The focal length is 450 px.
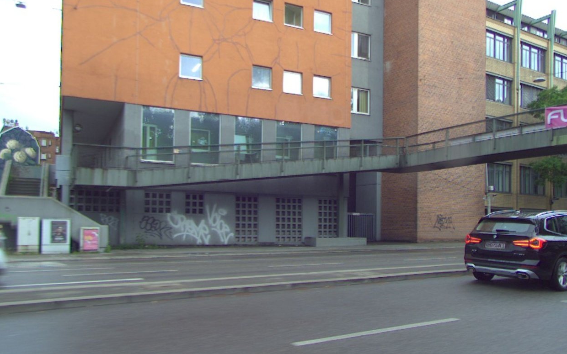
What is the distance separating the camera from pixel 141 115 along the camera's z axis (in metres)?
24.1

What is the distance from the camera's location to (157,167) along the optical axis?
2060 cm

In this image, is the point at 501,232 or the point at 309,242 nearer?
the point at 501,232

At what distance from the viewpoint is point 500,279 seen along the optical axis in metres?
9.26

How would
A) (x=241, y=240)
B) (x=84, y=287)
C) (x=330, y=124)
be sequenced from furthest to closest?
(x=330, y=124) > (x=241, y=240) > (x=84, y=287)

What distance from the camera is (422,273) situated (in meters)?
11.2

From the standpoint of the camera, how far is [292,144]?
2408cm

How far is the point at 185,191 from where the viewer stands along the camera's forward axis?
24788 mm

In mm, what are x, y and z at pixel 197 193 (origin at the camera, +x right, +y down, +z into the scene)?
(-4862, 883, 25105)

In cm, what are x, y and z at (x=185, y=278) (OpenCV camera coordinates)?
(-197, 197, 883)

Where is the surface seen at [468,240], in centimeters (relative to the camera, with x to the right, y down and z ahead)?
(390, 131, 987)

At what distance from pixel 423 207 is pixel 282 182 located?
35.6 feet

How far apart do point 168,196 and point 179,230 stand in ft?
6.19

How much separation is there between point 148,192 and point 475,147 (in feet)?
56.2

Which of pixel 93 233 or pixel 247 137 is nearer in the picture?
pixel 93 233

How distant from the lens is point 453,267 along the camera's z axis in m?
9.94

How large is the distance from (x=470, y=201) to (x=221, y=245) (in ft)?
68.9

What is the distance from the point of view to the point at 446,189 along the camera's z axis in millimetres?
33506

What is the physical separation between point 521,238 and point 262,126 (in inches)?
758

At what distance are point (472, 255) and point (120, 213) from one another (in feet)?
58.7

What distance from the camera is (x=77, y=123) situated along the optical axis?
2487 centimetres

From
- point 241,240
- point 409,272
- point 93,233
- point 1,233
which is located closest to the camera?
point 1,233

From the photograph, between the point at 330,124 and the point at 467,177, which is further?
the point at 467,177
